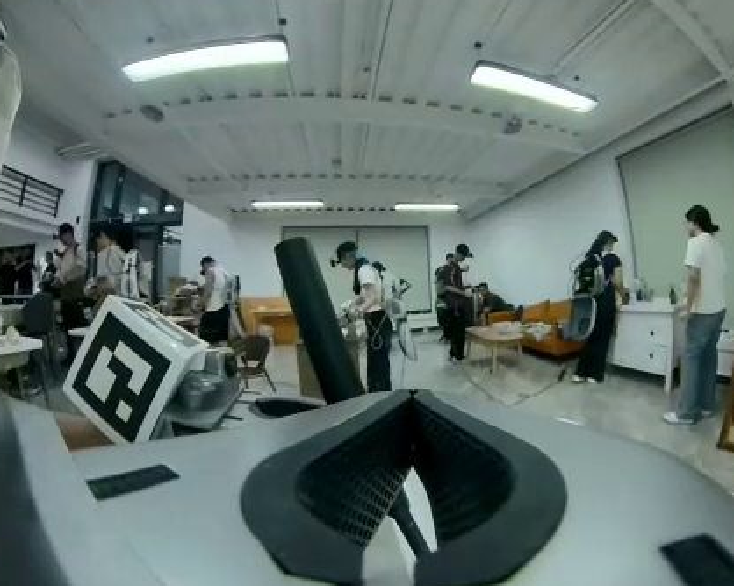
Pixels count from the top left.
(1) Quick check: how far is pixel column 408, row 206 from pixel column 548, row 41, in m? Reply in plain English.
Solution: Straight-line distance, pixel column 408, row 206 to pixel column 548, row 41: 3.202 m.
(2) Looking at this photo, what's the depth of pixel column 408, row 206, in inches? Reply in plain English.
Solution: From the viewpoint of this photo, pixel column 408, row 206 is 166.5 in away.
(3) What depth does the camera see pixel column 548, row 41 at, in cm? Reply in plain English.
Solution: Seen from the camera, pixel column 548, row 41 lies at a depth of 109.3 cm.
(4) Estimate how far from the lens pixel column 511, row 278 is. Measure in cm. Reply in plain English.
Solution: Seen from the camera, pixel column 511, row 278 lies at a depth of 429.3 cm.
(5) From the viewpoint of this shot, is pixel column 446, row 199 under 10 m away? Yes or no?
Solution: yes
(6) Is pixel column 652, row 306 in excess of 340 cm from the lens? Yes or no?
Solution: no
